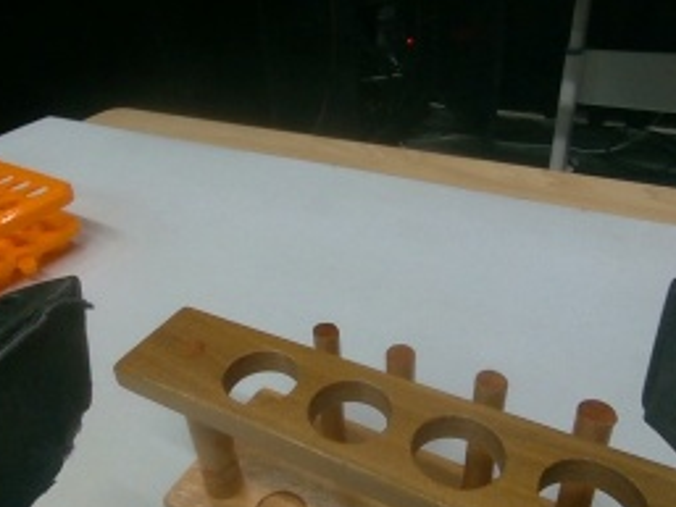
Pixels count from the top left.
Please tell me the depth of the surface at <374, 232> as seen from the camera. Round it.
Estimated at 0.40 m.

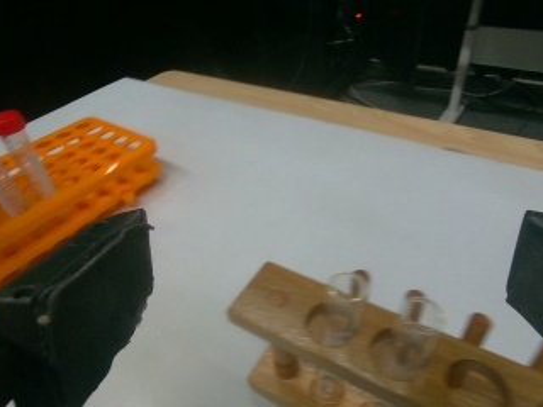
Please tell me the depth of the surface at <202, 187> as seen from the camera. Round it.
Estimated at 0.39 m.

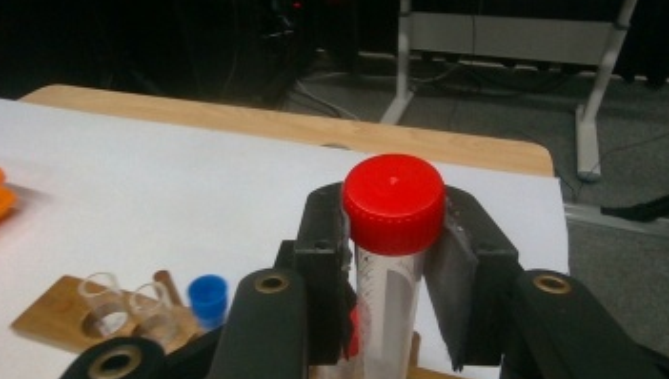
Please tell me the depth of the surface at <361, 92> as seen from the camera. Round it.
Estimated at 1.96 m.

